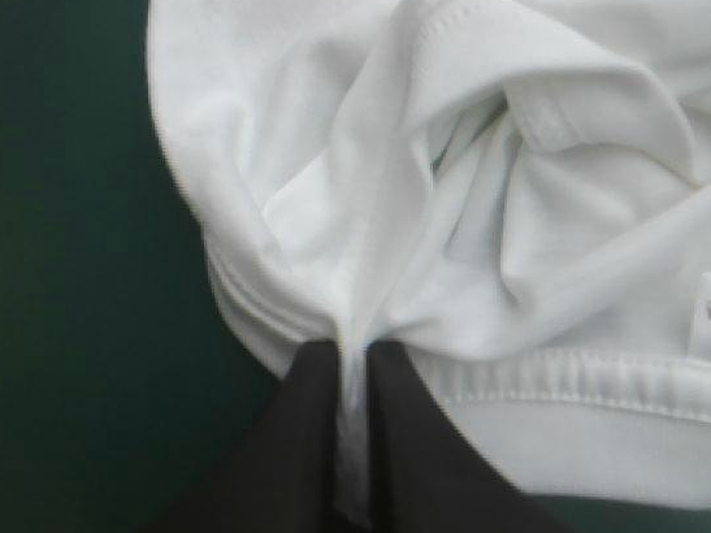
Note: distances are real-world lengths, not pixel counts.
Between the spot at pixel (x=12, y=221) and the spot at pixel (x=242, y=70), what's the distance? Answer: 5.8 cm
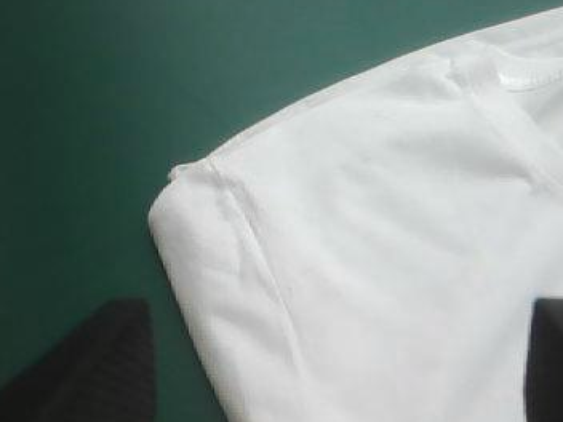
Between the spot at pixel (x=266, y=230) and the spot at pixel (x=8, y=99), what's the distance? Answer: 17.4 cm
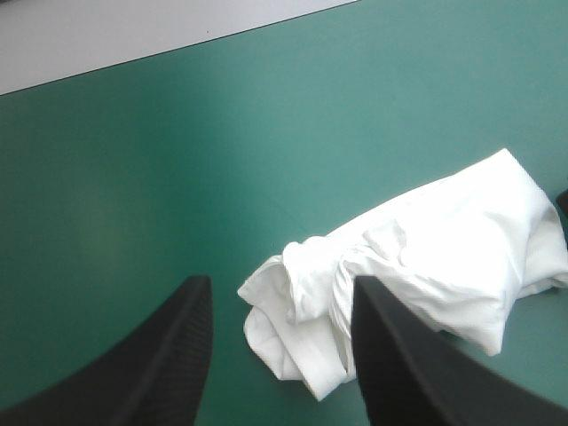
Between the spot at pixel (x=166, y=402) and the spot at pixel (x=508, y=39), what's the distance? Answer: 58.8 cm
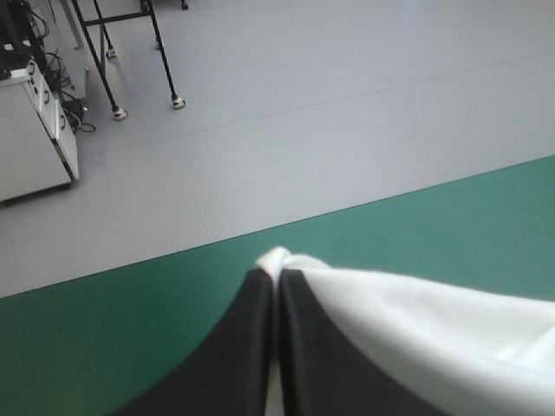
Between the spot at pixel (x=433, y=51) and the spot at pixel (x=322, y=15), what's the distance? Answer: 103.6 cm
